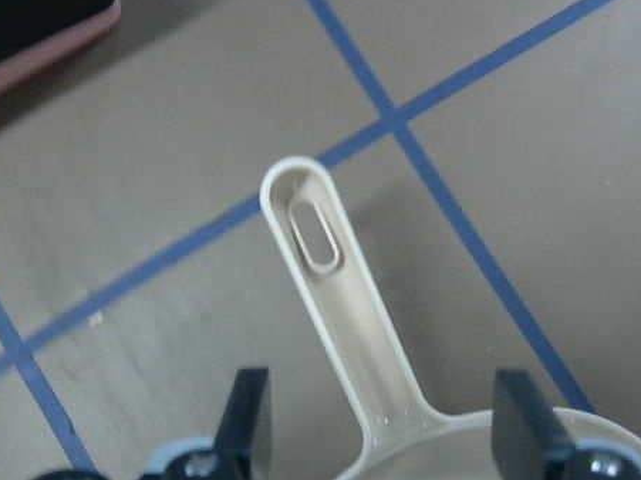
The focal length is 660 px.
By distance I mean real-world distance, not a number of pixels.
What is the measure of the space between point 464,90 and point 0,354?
28.7 centimetres

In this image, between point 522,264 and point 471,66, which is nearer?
point 522,264

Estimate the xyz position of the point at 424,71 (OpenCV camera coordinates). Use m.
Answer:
(0.058, -0.095, 0.371)

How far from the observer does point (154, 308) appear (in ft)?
1.140

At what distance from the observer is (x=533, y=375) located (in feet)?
1.098

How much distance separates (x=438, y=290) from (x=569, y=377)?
0.080 m

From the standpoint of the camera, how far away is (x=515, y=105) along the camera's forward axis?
1.199 ft

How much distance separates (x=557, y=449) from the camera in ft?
0.356

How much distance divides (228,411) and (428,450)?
220 millimetres

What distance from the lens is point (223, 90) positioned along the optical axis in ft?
1.217

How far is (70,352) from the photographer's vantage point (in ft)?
1.128

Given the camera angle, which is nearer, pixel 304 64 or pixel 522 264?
pixel 522 264

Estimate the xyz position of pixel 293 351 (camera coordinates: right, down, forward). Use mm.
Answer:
(-14, 58, 341)

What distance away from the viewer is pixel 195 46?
37.7 centimetres

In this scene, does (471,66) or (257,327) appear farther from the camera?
(471,66)

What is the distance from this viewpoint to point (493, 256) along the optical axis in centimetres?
34.9

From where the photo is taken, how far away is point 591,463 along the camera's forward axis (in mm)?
101

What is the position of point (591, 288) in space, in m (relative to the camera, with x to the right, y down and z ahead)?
(0.143, 0.026, 0.344)

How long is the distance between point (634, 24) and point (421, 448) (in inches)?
10.45

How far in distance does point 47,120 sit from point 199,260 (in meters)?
0.118

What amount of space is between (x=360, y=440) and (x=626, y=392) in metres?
0.139
